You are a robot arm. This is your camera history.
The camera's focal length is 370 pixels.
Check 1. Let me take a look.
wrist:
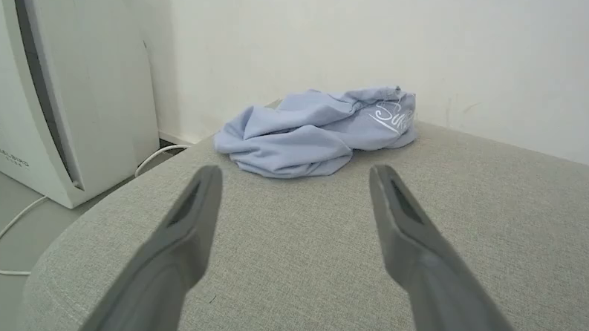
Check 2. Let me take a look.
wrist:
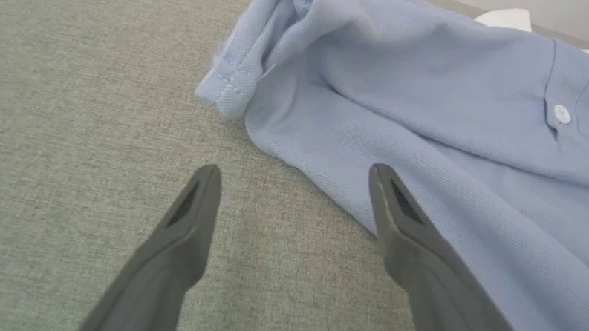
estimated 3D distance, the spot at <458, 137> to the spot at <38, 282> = 7 inches
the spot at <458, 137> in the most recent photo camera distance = 7 inches
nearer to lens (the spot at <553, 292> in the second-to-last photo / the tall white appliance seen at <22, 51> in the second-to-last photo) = the spot at <553, 292> in the second-to-last photo
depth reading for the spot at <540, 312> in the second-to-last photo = 10 inches
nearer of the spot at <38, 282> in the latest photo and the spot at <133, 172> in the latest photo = the spot at <38, 282> in the latest photo
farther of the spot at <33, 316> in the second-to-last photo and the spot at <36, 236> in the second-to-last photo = the spot at <36, 236> in the second-to-last photo
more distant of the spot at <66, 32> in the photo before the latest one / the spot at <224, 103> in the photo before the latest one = the spot at <224, 103> in the photo before the latest one
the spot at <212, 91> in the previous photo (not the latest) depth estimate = 39 inches
